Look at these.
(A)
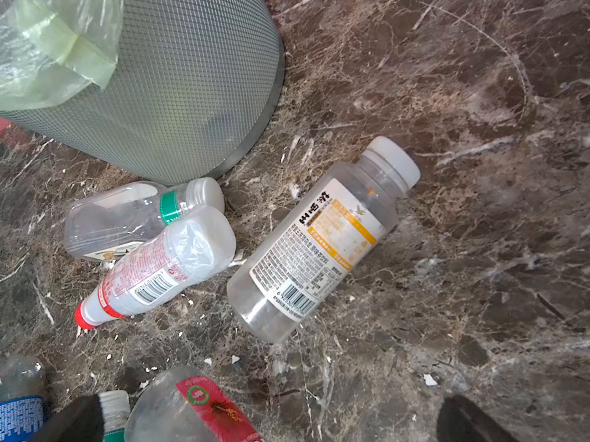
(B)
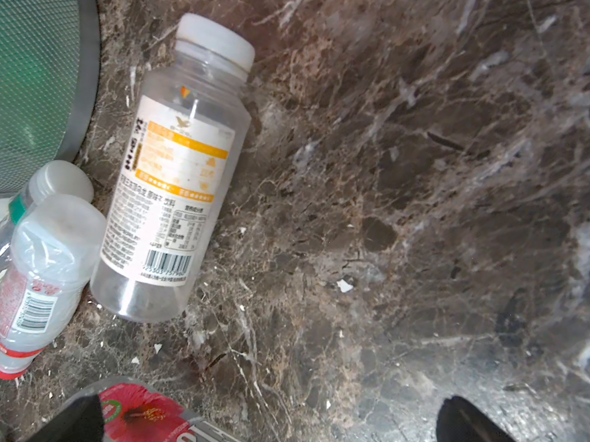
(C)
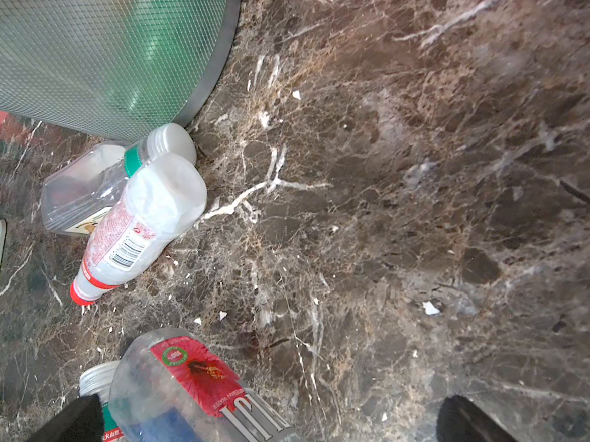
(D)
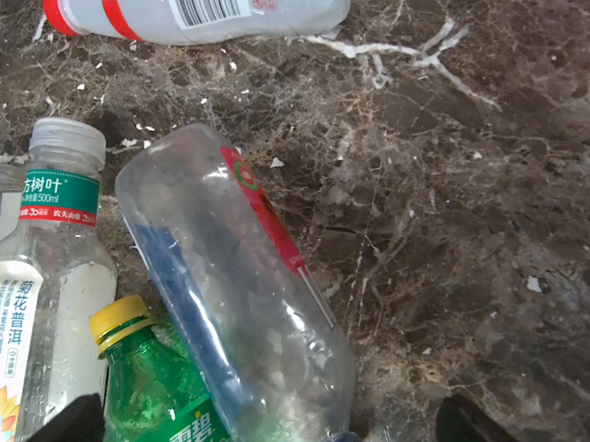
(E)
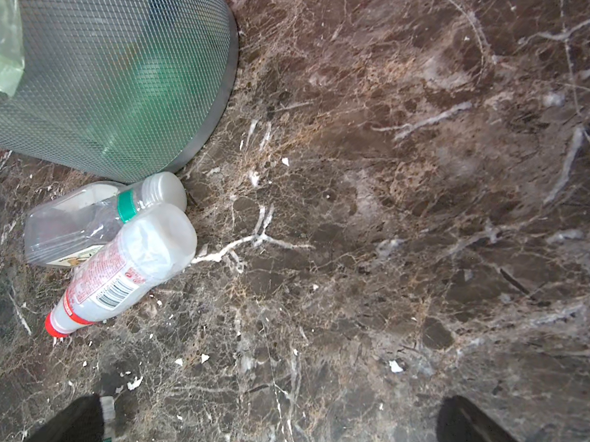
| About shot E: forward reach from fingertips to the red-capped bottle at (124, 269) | 15.7 centimetres |
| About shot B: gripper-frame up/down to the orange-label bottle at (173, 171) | up by 3.5 centimetres |
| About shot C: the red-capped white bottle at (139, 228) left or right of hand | left |
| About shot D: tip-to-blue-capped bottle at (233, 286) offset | left by 1.3 centimetres, up by 0.3 centimetres and forward by 5.2 centimetres |
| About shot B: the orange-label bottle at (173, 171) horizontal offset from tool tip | left by 4.4 centimetres |
